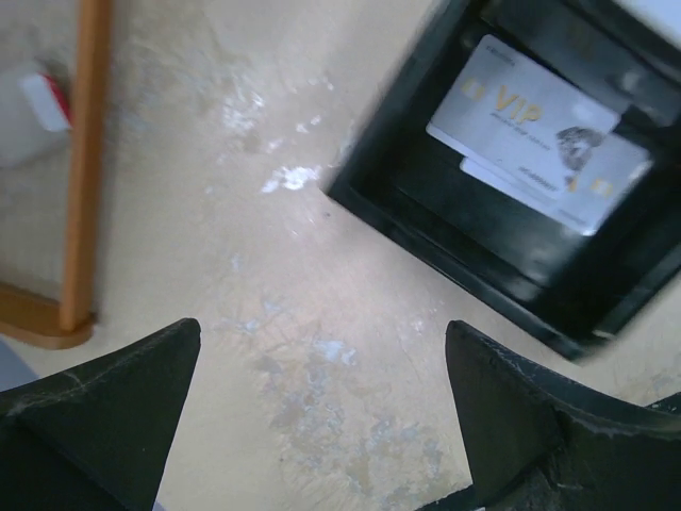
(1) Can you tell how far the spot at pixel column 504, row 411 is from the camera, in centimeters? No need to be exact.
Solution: The spot at pixel column 504, row 411 is at a depth of 10cm.
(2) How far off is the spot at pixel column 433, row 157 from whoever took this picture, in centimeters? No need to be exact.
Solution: The spot at pixel column 433, row 157 is at a depth of 25cm.
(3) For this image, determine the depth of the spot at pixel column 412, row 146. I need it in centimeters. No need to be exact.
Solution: The camera sees the spot at pixel column 412, row 146 at a depth of 25cm.
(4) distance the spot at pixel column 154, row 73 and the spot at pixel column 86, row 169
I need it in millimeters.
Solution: Measured point to point, the spot at pixel column 154, row 73 and the spot at pixel column 86, row 169 are 74mm apart.
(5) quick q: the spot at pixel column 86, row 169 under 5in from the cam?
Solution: No.
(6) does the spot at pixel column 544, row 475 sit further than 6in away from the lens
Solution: No.
